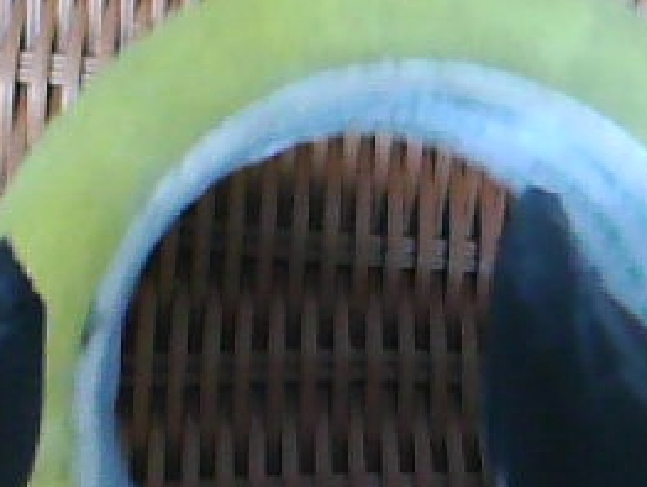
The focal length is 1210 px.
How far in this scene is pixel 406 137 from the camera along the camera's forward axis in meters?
0.207

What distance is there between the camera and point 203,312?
205 mm

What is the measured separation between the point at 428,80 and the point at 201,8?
31 millimetres

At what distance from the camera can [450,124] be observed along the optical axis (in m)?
0.162

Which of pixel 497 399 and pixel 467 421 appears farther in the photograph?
pixel 467 421

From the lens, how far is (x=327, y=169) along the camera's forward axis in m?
0.207

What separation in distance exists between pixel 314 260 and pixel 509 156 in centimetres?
5.1

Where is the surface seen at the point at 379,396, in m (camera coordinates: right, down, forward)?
(0.009, 0.025, 0.206)

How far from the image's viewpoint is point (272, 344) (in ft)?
0.671

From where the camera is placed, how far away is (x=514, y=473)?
0.119 metres

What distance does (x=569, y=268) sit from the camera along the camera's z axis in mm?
109

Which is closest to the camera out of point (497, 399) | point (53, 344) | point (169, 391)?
point (497, 399)

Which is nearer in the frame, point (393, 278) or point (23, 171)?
point (23, 171)

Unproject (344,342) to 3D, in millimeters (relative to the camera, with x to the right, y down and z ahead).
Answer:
(3, 16, 206)

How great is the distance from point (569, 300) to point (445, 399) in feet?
0.340

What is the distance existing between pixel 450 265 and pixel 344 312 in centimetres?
2.0

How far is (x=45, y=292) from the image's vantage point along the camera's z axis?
14.7 cm

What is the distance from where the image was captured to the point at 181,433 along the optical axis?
20.3 centimetres

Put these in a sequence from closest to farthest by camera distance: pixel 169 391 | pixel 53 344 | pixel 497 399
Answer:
pixel 497 399 → pixel 53 344 → pixel 169 391

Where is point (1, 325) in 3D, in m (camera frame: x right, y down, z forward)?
(-0.026, 0.006, 0.099)

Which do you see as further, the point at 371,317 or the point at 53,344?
the point at 371,317

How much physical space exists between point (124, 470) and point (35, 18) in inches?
2.95
